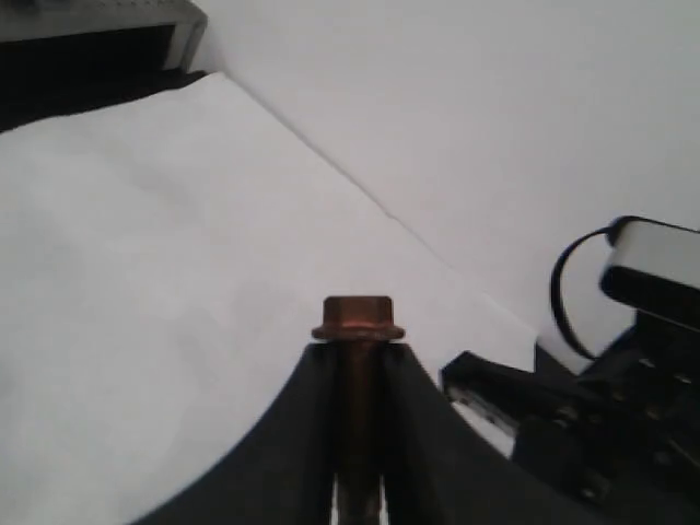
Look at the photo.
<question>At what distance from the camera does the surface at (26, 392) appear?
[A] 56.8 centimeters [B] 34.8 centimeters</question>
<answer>B</answer>
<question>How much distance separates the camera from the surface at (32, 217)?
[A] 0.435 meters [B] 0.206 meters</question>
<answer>A</answer>
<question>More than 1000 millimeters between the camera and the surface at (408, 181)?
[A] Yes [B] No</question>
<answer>B</answer>
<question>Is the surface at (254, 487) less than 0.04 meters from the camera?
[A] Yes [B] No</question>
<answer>B</answer>
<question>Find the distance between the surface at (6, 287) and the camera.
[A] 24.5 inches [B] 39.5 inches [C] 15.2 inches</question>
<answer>C</answer>
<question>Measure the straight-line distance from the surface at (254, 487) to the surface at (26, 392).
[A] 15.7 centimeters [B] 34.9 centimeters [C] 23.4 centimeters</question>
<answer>B</answer>
